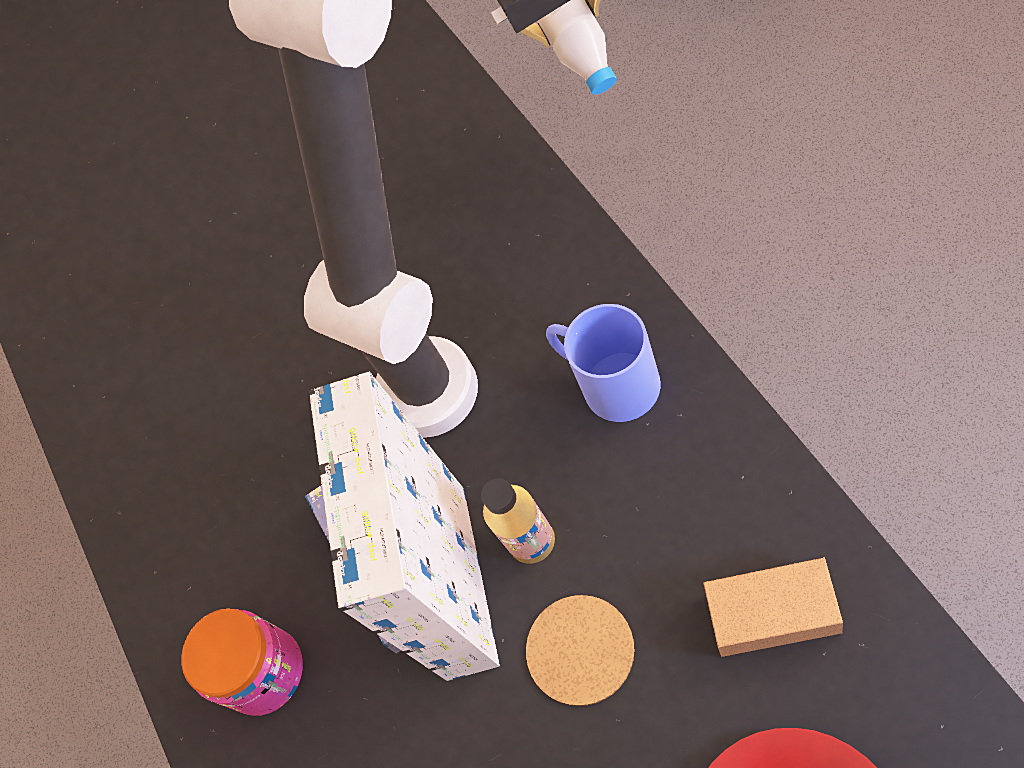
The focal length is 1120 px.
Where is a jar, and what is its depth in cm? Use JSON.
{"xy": [242, 662], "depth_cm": 104.2}
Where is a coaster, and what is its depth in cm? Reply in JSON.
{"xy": [580, 650], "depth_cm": 106.3}
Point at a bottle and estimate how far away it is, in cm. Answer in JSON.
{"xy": [579, 43], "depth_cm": 117.2}
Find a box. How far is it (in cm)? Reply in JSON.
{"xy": [399, 531], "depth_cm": 86.6}
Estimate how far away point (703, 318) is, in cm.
212.0
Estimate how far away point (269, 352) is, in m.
1.306
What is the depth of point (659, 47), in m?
2.430
